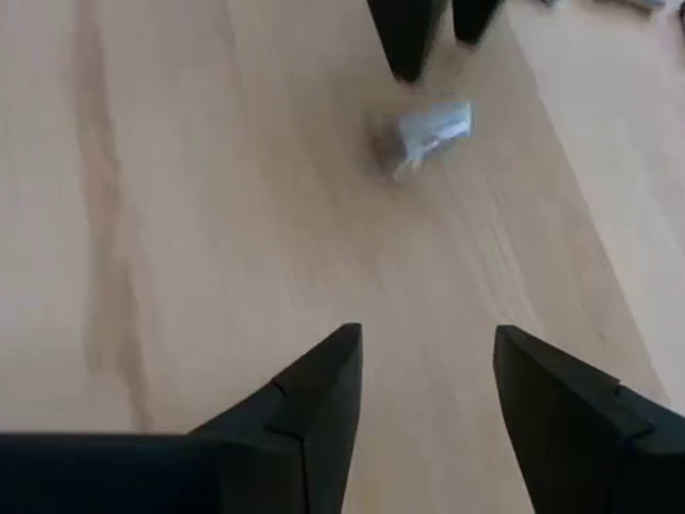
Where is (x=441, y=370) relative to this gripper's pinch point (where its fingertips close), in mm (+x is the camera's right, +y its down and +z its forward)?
(12, 19, 45)

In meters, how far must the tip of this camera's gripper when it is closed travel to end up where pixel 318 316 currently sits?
0.05

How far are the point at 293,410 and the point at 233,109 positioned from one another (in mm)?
131

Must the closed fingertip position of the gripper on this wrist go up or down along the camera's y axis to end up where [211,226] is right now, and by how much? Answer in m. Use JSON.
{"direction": "up", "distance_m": 0.029}

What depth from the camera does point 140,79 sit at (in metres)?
0.16

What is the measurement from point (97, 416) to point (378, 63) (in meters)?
0.16

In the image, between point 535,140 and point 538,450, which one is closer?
point 538,450

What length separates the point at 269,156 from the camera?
165mm

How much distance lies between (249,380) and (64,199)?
0.08 metres

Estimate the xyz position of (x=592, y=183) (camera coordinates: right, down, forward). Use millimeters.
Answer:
(113, -33, 199)

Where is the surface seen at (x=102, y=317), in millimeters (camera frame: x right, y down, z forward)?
(-67, 17, 135)

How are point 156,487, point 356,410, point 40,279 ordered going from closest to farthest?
point 156,487 → point 356,410 → point 40,279

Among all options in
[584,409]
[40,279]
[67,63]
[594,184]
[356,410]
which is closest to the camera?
[584,409]

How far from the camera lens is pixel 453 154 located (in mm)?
185

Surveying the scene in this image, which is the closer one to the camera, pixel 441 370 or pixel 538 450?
pixel 538 450

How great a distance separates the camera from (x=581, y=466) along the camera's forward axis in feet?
0.21

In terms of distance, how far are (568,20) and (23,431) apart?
285 millimetres

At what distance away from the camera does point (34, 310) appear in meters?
0.13

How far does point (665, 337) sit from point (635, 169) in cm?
8.2

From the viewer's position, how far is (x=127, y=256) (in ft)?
0.47

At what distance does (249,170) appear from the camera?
162 mm

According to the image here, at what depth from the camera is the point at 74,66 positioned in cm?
16.0

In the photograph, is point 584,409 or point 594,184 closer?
point 584,409

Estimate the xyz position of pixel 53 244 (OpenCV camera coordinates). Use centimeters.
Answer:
(-8.2, -0.3, 13.9)

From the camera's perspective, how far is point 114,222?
5.73 inches

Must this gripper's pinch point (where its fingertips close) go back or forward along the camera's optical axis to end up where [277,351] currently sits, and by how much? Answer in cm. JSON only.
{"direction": "forward", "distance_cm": 3.5}

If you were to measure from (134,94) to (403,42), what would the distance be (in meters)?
0.09
